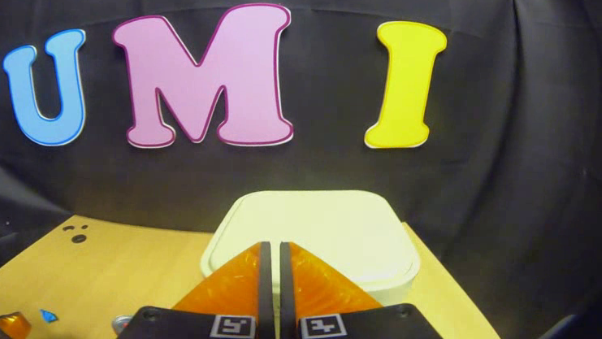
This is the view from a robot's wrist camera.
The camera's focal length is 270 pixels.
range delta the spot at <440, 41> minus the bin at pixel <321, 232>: 6.1 in
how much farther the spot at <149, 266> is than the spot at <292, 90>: 3.1 in
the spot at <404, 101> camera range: 19.2 in
